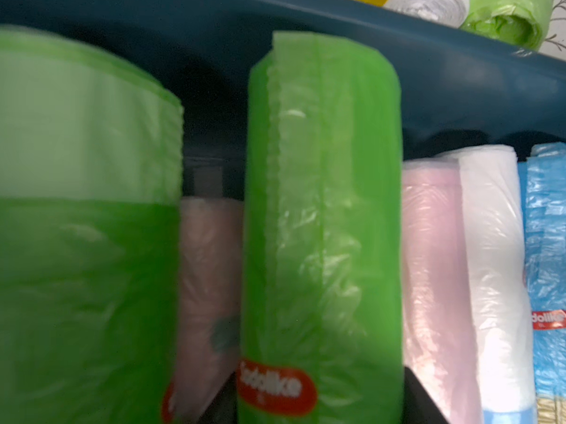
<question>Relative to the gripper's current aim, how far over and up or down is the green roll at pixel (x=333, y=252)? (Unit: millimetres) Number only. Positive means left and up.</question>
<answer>[-3, 51]</answer>
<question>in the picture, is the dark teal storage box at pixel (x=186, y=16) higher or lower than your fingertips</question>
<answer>higher</answer>
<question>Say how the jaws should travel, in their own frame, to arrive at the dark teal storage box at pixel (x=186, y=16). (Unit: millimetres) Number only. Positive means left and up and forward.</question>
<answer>[36, 92, 37]</answer>
